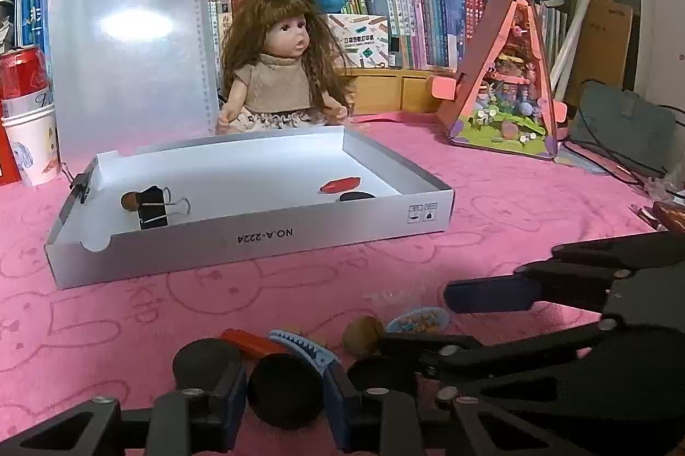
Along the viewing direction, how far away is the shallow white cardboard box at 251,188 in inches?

15.1

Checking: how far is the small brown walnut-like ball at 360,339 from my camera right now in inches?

7.7

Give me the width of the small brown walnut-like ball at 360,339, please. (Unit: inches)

0.7

